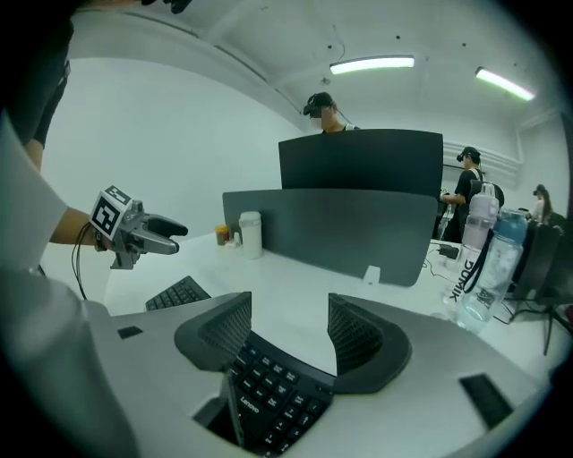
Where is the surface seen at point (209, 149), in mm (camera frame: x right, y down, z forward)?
(-899, -881, 1285)

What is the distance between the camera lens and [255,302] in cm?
30.0

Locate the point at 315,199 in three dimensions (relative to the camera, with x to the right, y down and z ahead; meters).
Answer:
(0.081, -0.083, 0.389)

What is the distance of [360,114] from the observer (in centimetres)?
224.4

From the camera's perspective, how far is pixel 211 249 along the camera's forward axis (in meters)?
0.60

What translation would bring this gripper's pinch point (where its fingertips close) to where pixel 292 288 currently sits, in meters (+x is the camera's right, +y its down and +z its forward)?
(0.018, 0.116, 0.246)

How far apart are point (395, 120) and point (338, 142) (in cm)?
315.9

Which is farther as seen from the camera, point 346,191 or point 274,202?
point 274,202

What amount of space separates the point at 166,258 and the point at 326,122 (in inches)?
50.20

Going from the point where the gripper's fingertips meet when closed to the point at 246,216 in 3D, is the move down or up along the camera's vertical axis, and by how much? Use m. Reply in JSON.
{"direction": "up", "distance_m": 0.093}

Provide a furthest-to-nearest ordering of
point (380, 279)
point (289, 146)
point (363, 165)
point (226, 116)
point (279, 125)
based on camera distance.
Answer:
point (279, 125), point (226, 116), point (289, 146), point (363, 165), point (380, 279)

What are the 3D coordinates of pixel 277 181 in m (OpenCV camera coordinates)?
(-0.195, -0.809, 2.292)

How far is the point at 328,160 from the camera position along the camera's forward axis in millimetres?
470

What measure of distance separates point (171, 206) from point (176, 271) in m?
1.02

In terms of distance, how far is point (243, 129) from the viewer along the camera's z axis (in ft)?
5.34

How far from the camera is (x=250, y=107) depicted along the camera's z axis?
5.515ft

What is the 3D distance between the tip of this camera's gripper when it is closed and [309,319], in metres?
0.21

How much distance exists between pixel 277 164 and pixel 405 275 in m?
2.40

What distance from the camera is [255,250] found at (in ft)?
1.64

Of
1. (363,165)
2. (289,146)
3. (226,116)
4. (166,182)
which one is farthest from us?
(226,116)

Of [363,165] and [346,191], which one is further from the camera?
[363,165]

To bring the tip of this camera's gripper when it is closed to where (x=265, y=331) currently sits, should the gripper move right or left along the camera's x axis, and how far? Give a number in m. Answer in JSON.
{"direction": "left", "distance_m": 0.038}

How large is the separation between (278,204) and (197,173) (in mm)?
1292

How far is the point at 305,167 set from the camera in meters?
0.53

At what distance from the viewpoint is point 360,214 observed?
1.080 ft

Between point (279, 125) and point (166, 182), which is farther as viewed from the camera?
point (279, 125)

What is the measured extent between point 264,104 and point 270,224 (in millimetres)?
2663
